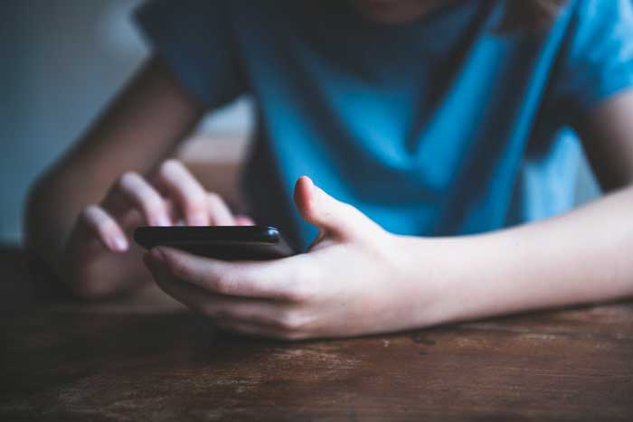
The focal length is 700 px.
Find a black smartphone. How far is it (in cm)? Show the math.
Position in the image: (219, 240)
Edges: (134, 235), (295, 251)
Apparent size = √((295 − 134)² + (251 − 235)²) = 162 px
Real size ≈ 10.3 cm
Depth = focal length × real size ÷ apparent size = 700 × 10.3 ÷ 162 = 44.5 cm
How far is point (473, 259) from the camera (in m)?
0.534
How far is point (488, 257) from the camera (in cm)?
53.9
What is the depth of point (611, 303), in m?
0.598
